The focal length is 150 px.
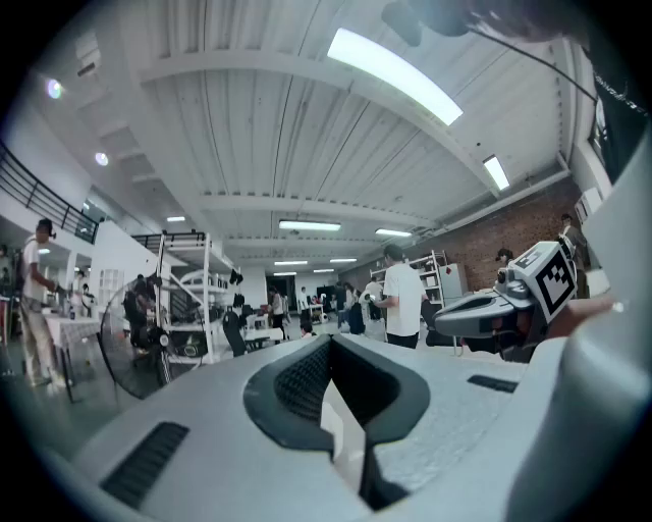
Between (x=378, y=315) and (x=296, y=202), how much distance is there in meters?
4.985

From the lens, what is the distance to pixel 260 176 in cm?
200.5

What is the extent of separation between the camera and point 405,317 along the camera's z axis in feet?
4.444

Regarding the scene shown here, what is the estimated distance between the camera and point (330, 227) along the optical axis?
315.2 cm

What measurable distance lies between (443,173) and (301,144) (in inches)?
95.47

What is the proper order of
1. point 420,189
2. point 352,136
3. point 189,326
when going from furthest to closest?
point 420,189, point 352,136, point 189,326

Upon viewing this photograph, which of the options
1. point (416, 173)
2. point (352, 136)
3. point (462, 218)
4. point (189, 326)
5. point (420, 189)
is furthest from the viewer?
point (462, 218)

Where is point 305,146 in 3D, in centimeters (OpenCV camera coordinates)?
(-26.5, -137.0, 160.9)

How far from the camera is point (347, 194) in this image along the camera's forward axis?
270.0 centimetres

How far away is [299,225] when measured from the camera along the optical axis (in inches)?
113.96

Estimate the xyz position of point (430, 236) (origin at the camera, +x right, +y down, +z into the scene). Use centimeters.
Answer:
(330.2, -74.8, 436.0)

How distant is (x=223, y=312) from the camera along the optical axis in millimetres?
2158

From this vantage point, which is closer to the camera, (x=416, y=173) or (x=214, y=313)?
(x=214, y=313)

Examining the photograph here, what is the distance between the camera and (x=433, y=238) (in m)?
4.438

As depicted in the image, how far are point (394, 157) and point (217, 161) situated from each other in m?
2.406

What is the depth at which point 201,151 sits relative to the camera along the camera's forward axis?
131.6 centimetres

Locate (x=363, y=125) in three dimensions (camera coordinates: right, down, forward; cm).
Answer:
(40.3, -149.1, 137.7)

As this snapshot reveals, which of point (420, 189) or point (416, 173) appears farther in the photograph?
point (420, 189)

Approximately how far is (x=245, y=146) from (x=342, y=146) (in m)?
1.186

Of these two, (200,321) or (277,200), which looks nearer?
(200,321)

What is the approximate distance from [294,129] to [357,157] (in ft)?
2.961

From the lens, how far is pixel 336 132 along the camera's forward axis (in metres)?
1.455

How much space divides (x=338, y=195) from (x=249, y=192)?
156.8 centimetres
